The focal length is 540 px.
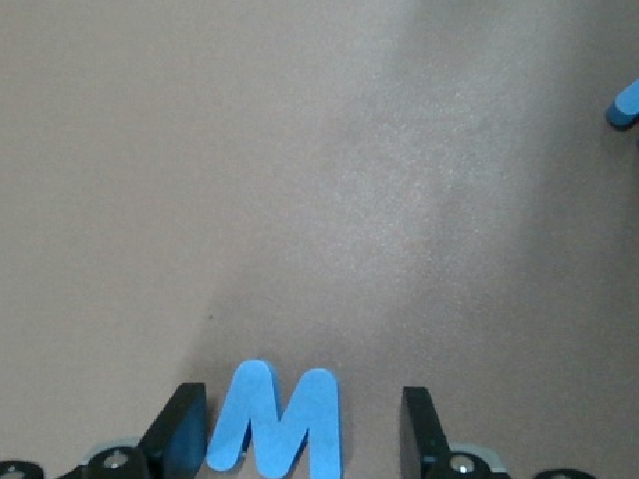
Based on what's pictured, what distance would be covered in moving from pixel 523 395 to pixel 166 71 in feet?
0.534

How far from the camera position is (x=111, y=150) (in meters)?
0.192

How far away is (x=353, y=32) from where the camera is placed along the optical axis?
0.629ft

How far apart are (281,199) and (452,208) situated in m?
0.056

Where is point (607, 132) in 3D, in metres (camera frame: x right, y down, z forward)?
(0.094, -0.035, 0.171)

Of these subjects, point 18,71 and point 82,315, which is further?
point 18,71

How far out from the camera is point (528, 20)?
0.185 meters

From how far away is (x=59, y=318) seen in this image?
0.585 ft

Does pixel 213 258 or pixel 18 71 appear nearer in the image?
pixel 213 258

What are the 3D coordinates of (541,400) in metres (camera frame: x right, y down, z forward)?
(0.064, 0.046, 0.153)

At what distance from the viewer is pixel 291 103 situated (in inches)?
7.40

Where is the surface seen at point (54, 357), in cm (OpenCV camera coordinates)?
(-8.5, 3.8, 17.5)

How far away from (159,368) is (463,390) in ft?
0.305

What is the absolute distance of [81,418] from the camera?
0.169 m

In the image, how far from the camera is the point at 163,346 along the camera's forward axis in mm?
172

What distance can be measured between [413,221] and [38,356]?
12.8 centimetres

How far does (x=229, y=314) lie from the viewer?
172 millimetres

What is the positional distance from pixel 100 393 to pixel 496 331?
12.3cm

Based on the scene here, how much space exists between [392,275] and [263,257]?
0.137 ft

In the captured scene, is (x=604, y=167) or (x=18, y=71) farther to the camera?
(x=18, y=71)

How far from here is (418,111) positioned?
18.1 cm
